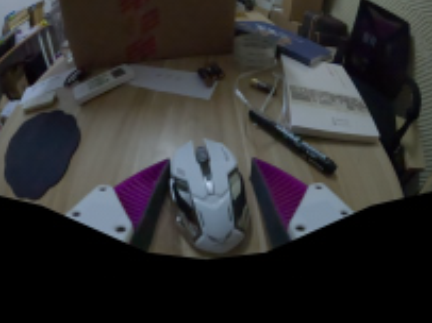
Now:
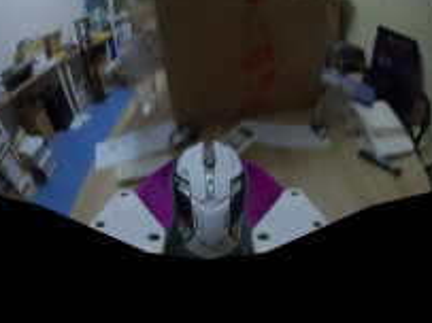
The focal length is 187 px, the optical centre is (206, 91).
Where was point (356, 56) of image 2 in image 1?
[337, 30]
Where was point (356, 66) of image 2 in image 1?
[334, 41]
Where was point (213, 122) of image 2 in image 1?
[105, 65]
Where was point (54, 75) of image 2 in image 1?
[35, 42]
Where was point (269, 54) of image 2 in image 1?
out of view
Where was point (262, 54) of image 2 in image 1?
out of view
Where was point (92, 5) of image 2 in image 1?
out of view
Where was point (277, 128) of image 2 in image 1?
[158, 72]
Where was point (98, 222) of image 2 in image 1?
on the gripper
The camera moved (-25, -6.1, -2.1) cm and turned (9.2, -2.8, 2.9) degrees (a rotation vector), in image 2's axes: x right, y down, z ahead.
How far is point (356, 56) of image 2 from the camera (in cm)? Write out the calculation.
In image 1: (337, 30)
Lens distortion: too large to triangulate
Estimated depth ≈ 134.1 cm
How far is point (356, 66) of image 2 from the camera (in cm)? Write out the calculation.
In image 1: (334, 41)
Lens distortion: too large to triangulate
Estimated depth ≈ 137.4 cm
